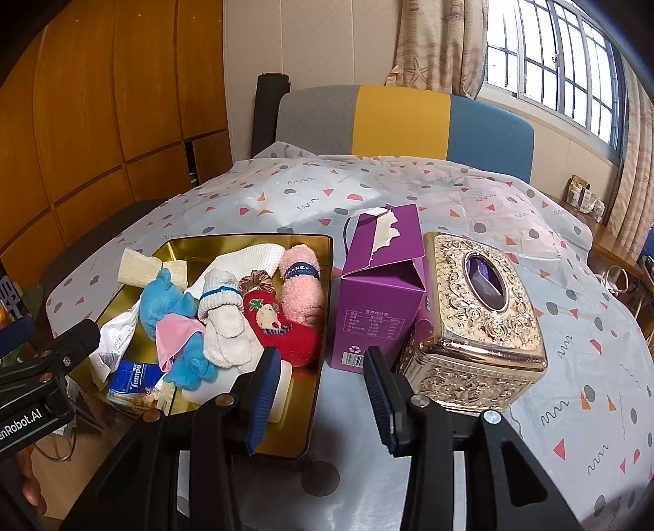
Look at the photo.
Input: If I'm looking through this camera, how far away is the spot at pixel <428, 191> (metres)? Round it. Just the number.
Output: 0.65
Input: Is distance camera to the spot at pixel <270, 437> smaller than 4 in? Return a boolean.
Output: false
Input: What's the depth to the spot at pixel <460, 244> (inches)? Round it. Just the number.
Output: 9
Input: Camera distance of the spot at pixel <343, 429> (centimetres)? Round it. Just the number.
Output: 19
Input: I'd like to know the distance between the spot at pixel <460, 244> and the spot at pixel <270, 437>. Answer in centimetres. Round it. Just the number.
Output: 26
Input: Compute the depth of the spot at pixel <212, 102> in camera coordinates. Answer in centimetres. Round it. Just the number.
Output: 108
